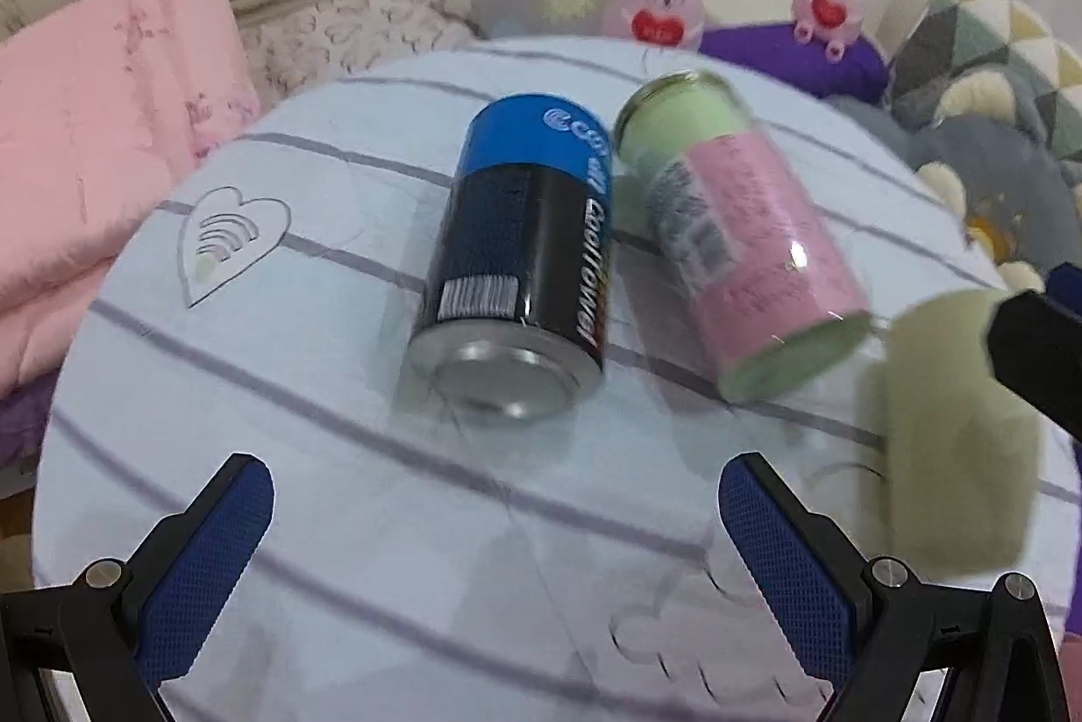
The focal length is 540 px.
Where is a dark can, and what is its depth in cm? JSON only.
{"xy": [511, 325], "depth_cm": 15.0}
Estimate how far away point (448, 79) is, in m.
0.301
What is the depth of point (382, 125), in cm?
27.9
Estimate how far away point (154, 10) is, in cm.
82.2
